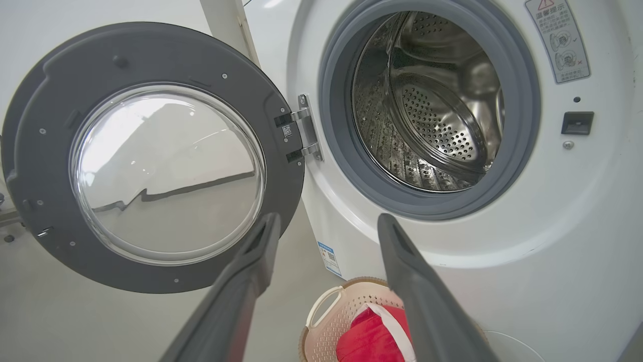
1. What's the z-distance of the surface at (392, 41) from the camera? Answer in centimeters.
Approximately 58 cm.
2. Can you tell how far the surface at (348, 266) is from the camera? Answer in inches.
Looks like 24 in.
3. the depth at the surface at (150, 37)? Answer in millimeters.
The camera is 339 mm from the surface at (150, 37).
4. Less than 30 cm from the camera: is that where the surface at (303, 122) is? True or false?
False.
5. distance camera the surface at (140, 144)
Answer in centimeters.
About 35 cm.
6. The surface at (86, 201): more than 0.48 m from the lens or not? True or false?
False.
